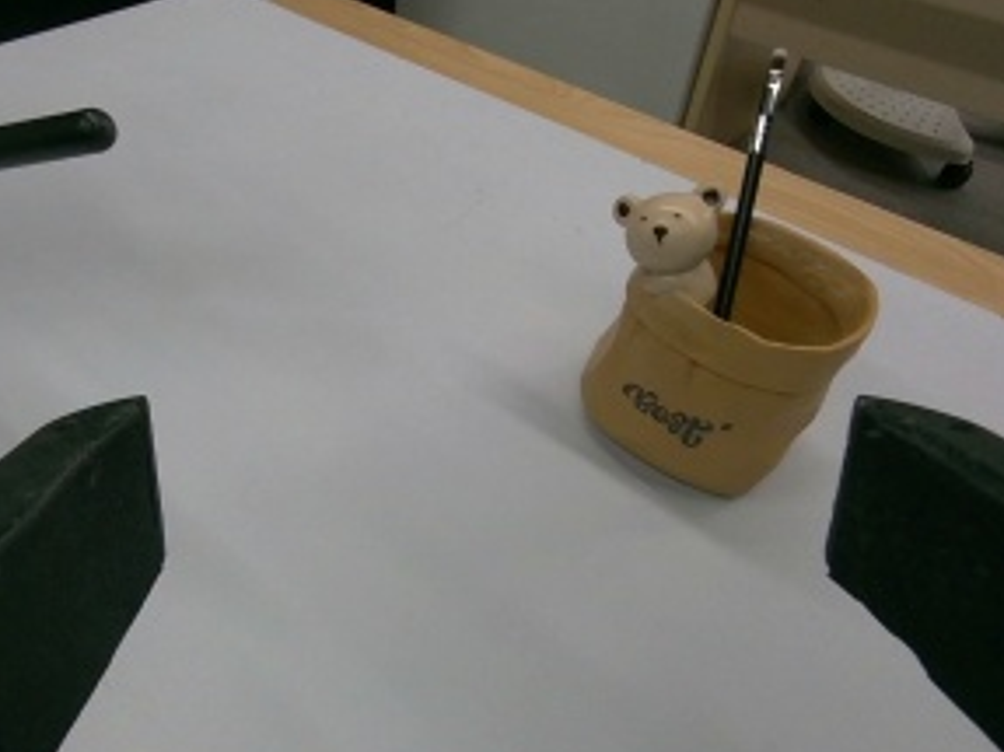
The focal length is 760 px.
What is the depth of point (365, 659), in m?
0.231
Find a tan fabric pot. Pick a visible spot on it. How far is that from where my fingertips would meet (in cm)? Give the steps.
Where the fingertips would meet: at (485, 424), depth ≈ 11.2 cm
Tan fabric pot: at (701, 386), depth ≈ 24.9 cm
Forward = object depth − fingertip depth = 24.9 − 11.2 = 13.7 cm
Right of the fingertips ≈ 8.2 cm
Down from the fingertips ≈ -0.4 cm
Total distance = √(forward² + right² + down²) = √(13.7² + 8.2² + (-0.4)²) = 16.0 cm
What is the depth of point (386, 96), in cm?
49.7
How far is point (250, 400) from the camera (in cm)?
30.4
